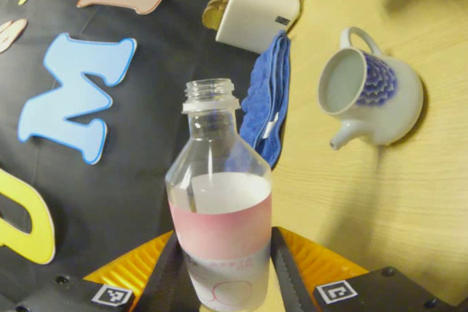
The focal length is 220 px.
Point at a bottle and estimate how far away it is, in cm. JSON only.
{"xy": [220, 174], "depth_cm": 10.4}
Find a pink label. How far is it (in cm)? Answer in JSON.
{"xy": [223, 236], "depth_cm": 10.1}
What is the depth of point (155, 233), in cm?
49.7
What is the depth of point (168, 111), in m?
0.535
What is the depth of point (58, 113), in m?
0.482
